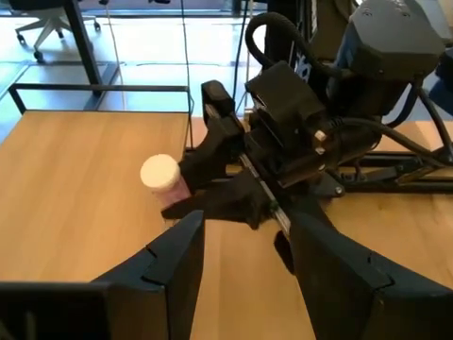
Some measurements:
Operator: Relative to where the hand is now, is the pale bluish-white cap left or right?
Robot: Left.
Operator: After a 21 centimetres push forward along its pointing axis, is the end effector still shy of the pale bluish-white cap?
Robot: Nope.
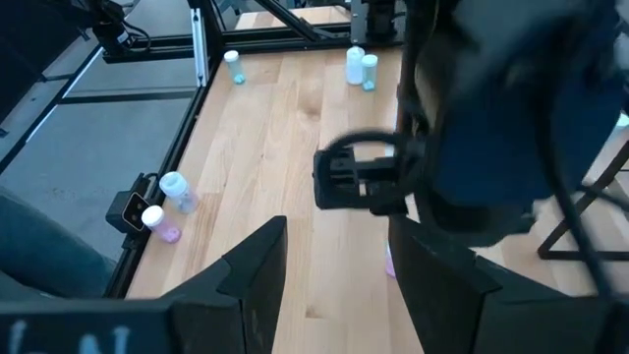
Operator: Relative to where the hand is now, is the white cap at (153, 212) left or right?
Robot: Left.
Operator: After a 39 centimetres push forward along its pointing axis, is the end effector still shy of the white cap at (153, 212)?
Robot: Nope.
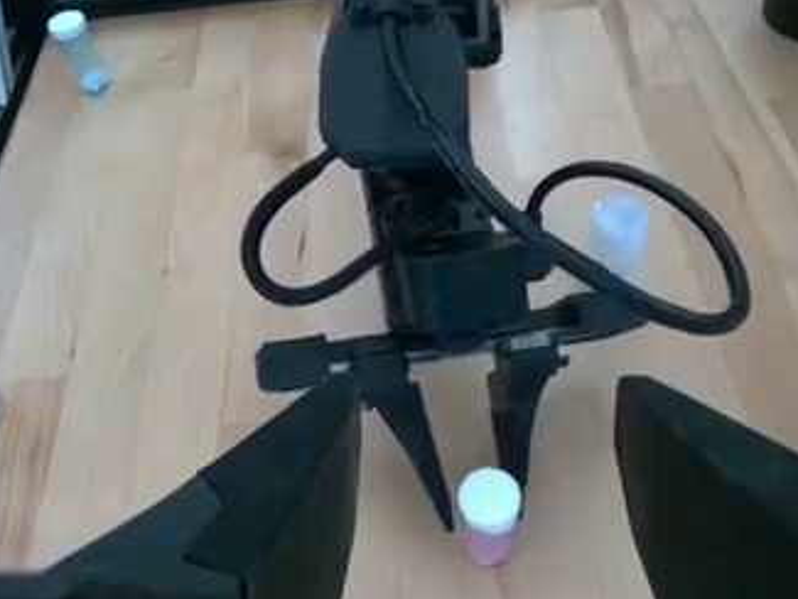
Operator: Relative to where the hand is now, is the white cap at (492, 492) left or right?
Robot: Right.
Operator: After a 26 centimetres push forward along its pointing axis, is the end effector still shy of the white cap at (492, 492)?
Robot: Nope.
